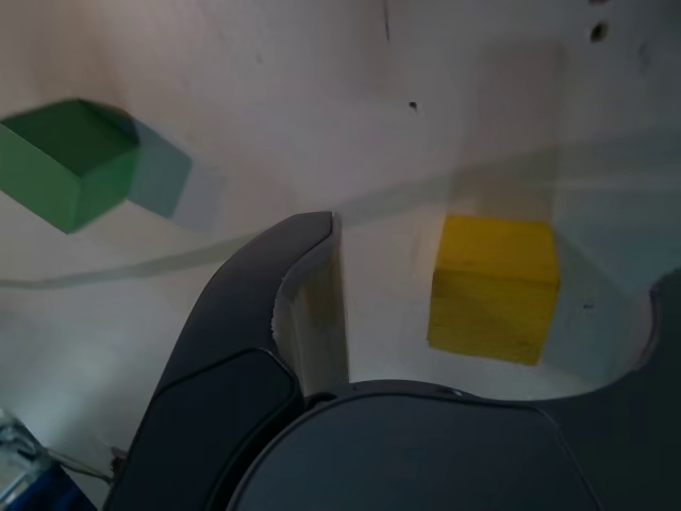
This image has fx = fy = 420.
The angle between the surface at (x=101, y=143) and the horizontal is 89°.
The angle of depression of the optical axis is 52°.
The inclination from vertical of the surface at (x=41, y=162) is 87°.
